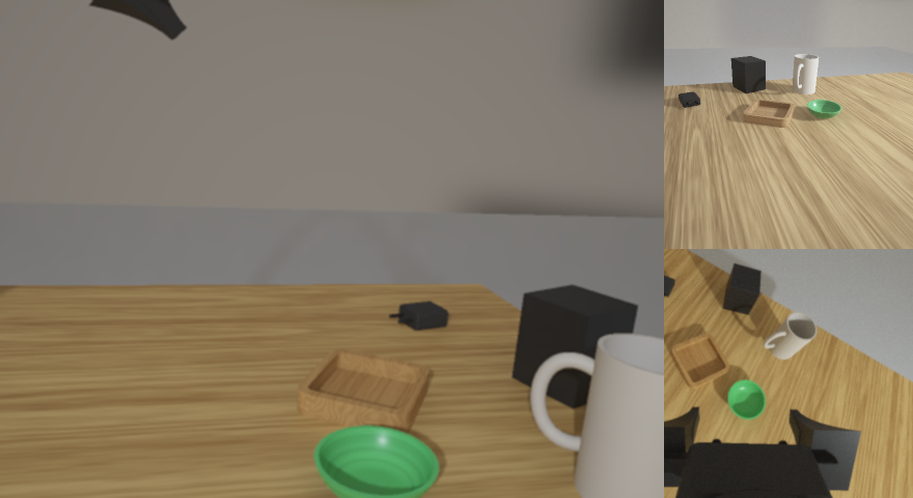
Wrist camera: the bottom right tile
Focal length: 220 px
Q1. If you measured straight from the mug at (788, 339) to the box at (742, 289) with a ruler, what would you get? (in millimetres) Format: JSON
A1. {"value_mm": 146}

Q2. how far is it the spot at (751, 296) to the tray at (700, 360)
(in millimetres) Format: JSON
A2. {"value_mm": 182}

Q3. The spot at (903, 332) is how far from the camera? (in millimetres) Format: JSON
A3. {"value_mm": 1888}

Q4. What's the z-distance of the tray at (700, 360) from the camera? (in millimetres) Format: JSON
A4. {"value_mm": 447}

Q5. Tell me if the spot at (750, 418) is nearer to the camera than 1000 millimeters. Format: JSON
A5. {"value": true}

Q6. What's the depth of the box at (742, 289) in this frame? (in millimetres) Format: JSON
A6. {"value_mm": 460}

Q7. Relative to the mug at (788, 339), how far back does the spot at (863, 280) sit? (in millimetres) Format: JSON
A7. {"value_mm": 1461}

